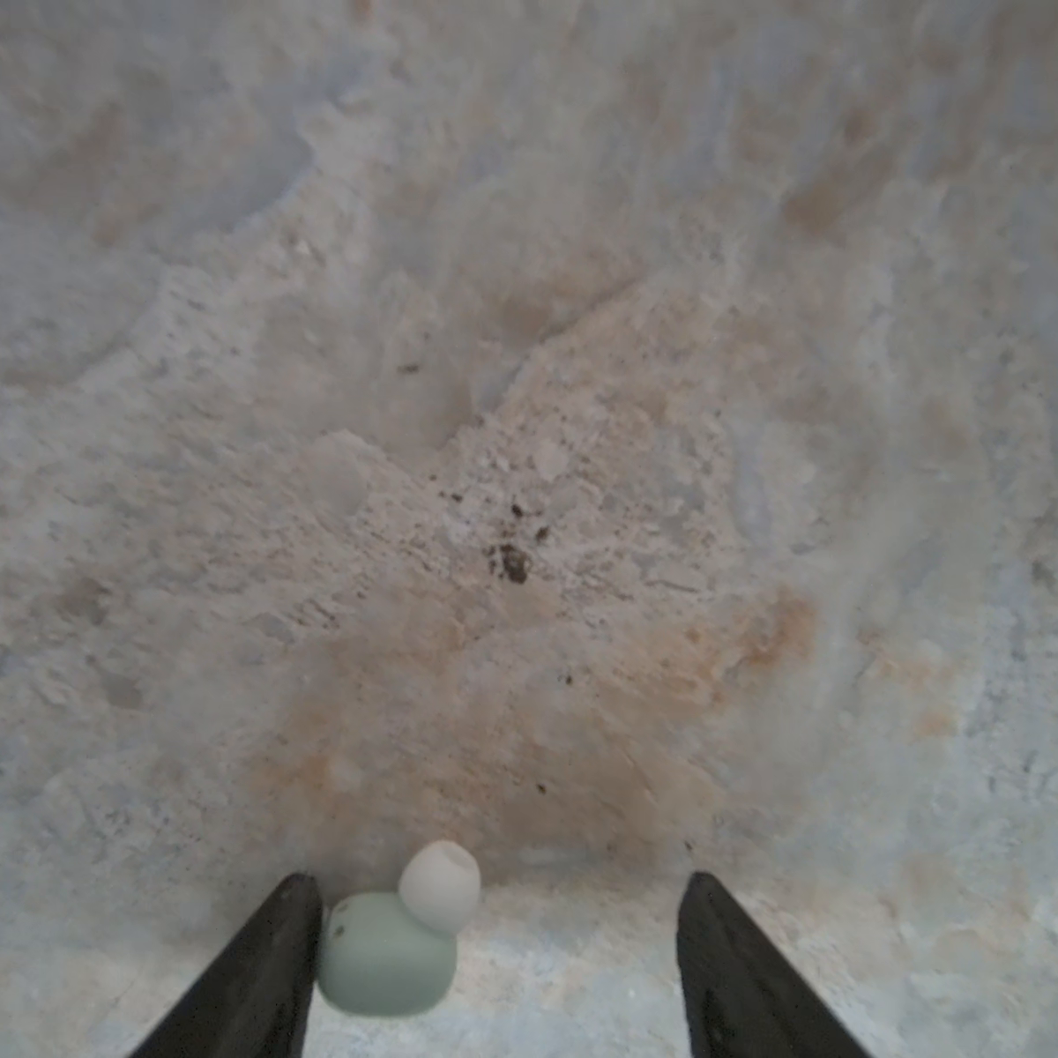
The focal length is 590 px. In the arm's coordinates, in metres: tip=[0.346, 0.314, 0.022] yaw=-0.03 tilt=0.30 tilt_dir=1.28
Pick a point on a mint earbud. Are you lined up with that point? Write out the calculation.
Mint earbud: at (387, 953)
Going straight down, the gripper lands at: (480, 910)
Error right in the picture ≈ -0.015 m
Error up in the picture ≈ -0.002 m
Picture right, in the arm's axes = (cos(yaw), sin(yaw)) = (cos(-0.03), sin(-0.03)) = (1.000, -0.030)
Picture up, in the arm's axes = (-sin(yaw), cos(yaw)) = (0.030, 1.000)
Move = error right * picture right + error up * picture up = -0.015 * (1.000, -0.030) + (-0.002) * (0.030, 1.000) = (-0.015, -0.002) m
Goal = tip + move = (0.346, 0.314) + (-0.015, -0.002) = (0.331, 0.312) m
Distance to move = sqrt((-0.015)^2 + (-0.002)^2) = 0.015 m
Lined up (within 0.02 m)? 0.015 < 0.02, so yes
